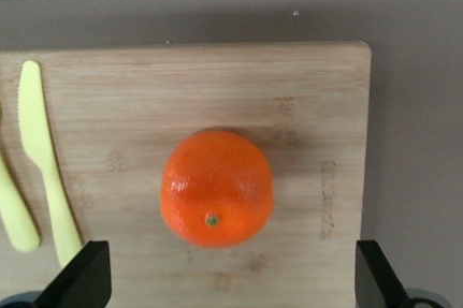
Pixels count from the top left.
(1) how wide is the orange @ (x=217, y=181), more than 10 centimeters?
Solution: No
